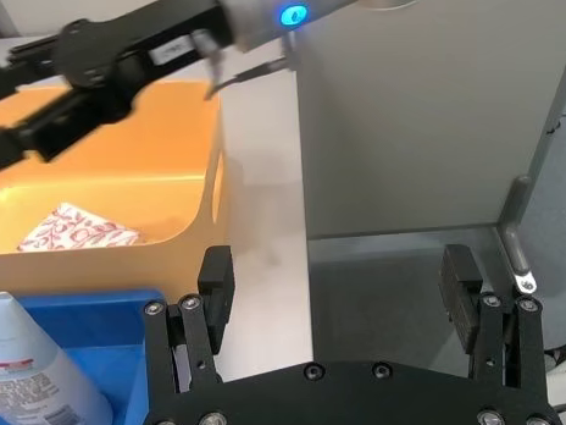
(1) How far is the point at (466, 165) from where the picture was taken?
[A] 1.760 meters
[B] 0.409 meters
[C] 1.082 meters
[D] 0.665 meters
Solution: [C]
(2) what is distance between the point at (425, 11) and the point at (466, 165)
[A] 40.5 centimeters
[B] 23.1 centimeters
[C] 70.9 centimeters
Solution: [A]
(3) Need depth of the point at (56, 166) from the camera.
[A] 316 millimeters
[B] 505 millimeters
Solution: [B]
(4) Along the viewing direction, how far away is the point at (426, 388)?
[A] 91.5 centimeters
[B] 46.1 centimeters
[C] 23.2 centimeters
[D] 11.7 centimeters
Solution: [D]
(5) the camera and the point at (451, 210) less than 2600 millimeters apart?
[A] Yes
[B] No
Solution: [A]
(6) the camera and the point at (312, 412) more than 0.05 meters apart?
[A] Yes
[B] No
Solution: [A]
